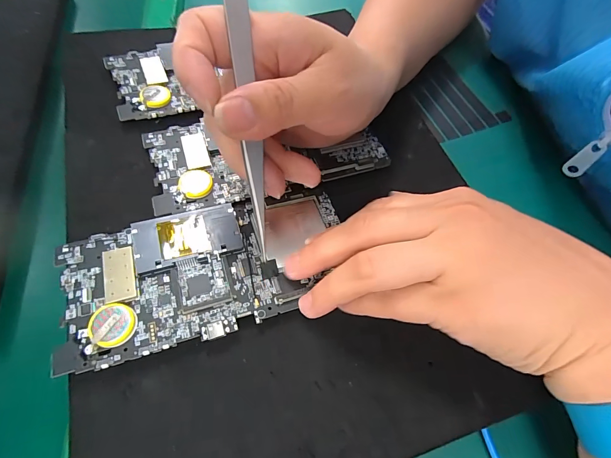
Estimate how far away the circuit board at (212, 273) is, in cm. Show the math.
Endpoints: (64, 293), (338, 219)
True size ≈ 15.7 cm
Size in the image = √((338 − 64)² + (293 − 219)²) = 284 px
Focal length ≈ 330 px
Depth = focal length × true size ÷ size in the image = 330 × 15.7 ÷ 284 = 18.2 cm
